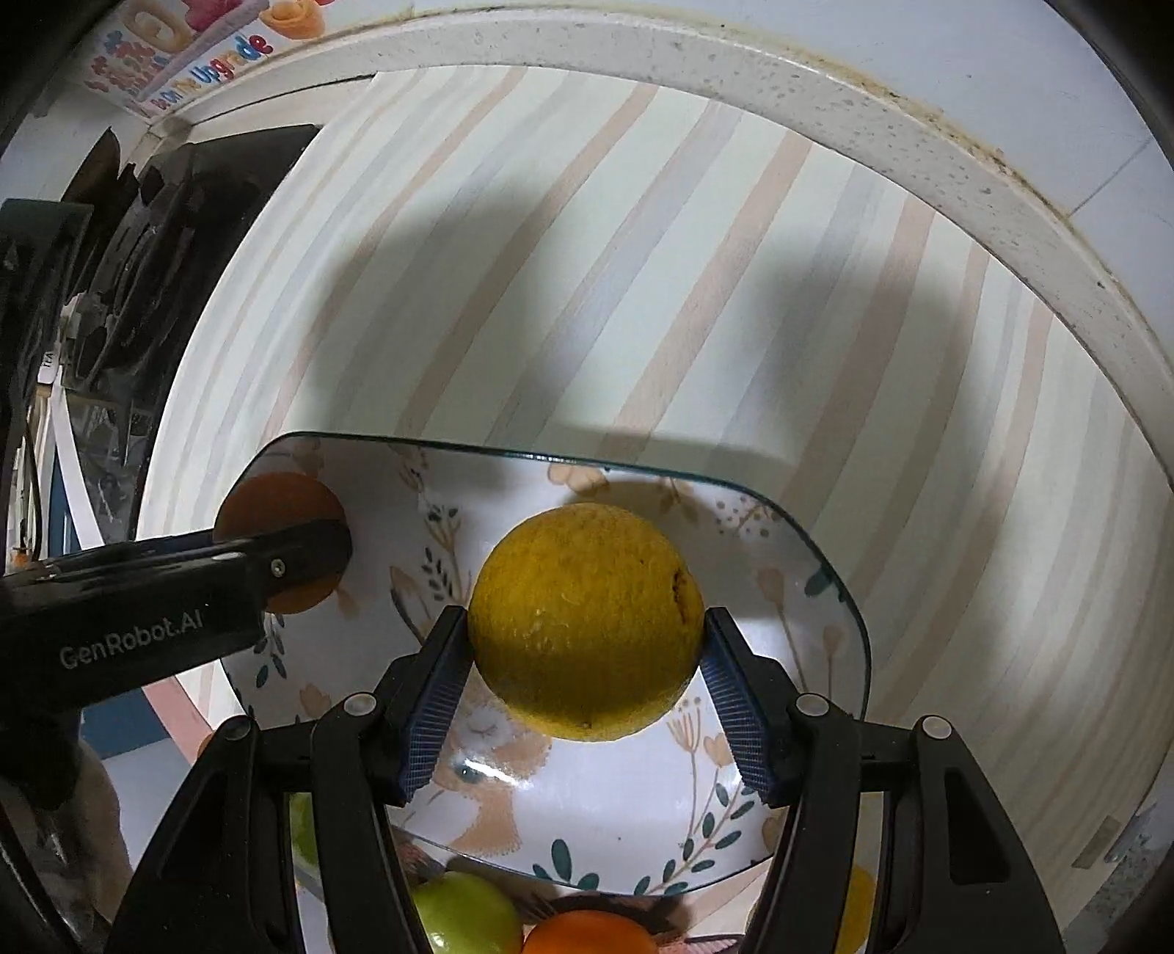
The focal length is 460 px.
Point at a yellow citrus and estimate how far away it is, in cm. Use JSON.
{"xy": [585, 621], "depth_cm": 9.0}
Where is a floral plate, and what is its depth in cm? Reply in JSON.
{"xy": [624, 821], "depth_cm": 14.2}
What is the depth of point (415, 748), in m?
0.066
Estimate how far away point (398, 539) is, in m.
0.165
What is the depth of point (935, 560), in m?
0.133
